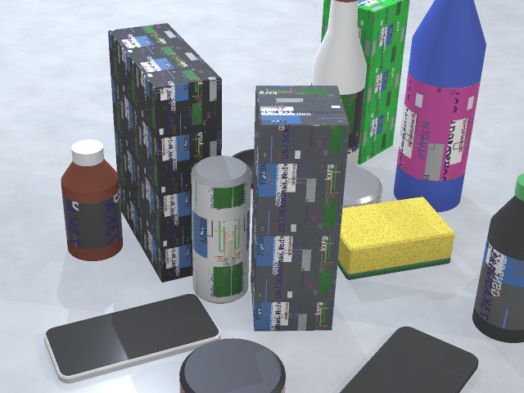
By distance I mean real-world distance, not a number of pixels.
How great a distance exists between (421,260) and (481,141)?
12.07 inches

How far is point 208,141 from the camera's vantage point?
808 millimetres

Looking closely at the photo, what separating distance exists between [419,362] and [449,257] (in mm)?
167

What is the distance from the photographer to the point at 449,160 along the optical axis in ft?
3.141

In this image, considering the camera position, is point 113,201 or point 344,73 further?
point 344,73

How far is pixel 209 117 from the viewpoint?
0.796 metres

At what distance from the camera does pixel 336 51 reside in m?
0.959

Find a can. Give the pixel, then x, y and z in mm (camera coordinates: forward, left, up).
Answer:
(220, 228), at (792, 37, -29)

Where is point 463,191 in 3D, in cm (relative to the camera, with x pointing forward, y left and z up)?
(103.1, -23.3, 0.5)

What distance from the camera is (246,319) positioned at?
822mm

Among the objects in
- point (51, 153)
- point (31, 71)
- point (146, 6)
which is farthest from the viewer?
point (146, 6)

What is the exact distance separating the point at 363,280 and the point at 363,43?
0.284 metres

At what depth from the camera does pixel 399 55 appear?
1.053m

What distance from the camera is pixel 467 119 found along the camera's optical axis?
94.1 cm

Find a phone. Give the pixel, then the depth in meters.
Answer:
(129, 337), 0.783 meters

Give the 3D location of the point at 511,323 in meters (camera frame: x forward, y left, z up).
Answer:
(0.793, -0.221, -0.113)

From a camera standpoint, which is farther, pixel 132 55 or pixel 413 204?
pixel 413 204

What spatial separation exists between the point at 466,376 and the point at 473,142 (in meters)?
0.454

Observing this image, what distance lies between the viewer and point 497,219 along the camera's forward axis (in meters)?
0.771
